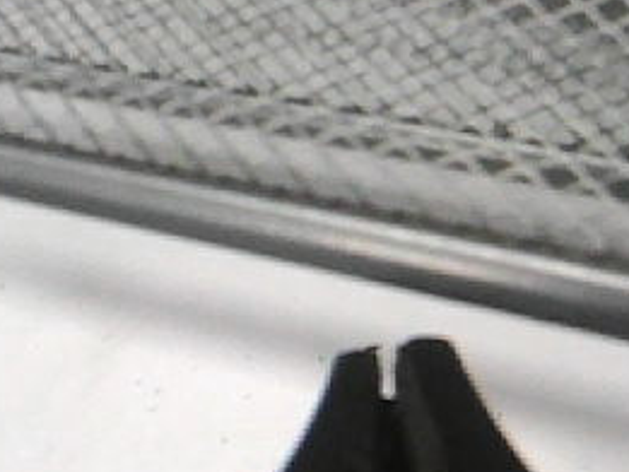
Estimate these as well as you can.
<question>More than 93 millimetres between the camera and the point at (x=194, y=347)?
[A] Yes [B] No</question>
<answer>A</answer>
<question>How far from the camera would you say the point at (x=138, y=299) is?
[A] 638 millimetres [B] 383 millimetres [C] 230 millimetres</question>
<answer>C</answer>
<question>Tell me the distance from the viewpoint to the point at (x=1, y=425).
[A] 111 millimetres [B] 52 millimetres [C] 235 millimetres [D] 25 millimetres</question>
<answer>C</answer>
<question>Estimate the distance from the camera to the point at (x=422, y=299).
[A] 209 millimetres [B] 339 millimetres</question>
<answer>A</answer>
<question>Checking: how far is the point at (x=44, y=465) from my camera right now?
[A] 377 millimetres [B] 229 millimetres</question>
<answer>B</answer>
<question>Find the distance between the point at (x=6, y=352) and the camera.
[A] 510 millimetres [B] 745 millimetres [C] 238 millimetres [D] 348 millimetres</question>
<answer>C</answer>
